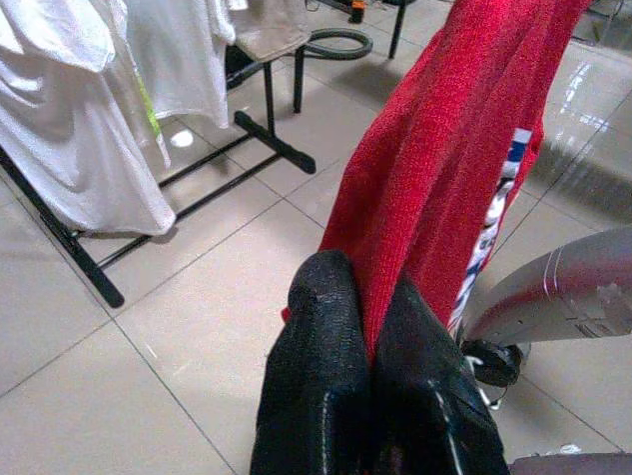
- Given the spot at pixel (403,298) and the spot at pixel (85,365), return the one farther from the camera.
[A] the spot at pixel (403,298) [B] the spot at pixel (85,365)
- B
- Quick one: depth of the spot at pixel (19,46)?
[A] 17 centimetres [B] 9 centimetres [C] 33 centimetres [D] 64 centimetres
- D
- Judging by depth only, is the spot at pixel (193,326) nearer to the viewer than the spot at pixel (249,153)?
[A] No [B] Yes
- B
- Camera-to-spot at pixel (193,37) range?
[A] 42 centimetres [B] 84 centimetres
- B
